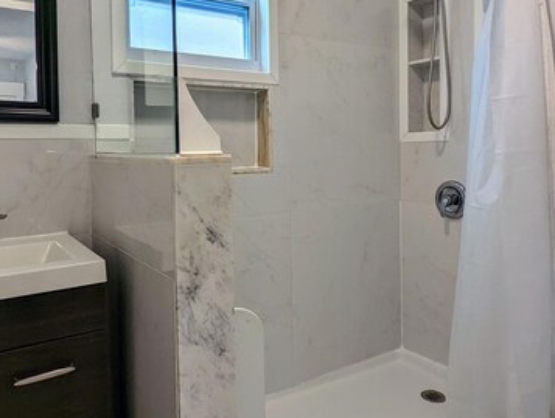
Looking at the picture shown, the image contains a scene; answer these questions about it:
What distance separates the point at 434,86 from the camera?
2319mm

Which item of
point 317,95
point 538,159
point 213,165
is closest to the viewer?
point 213,165

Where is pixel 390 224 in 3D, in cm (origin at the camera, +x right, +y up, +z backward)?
(60, -7, -246)

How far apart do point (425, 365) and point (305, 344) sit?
2.23 ft

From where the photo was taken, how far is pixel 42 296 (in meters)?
1.14

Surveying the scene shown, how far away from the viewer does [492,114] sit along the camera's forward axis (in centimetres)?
162

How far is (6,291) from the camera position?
3.54 ft

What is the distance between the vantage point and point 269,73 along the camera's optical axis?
197cm

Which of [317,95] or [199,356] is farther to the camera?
[317,95]

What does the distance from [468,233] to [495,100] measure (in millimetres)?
495

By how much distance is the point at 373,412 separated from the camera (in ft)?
6.92

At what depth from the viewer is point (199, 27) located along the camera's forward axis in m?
1.89

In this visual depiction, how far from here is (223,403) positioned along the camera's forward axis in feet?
3.59

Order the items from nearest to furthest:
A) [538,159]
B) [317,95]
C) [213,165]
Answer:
1. [213,165]
2. [538,159]
3. [317,95]

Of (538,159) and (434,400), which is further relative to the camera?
(434,400)

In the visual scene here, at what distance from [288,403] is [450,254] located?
3.37 ft

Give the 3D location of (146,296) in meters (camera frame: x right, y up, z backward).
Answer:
(-0.33, -0.22, -1.19)

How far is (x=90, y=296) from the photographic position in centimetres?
121

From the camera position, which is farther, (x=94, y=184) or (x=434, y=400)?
(x=434, y=400)

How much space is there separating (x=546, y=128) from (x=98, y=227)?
5.09ft

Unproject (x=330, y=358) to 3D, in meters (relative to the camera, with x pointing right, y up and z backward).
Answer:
(0.25, -0.71, -2.31)

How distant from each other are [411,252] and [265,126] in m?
1.06

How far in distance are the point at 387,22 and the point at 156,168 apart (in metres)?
1.77
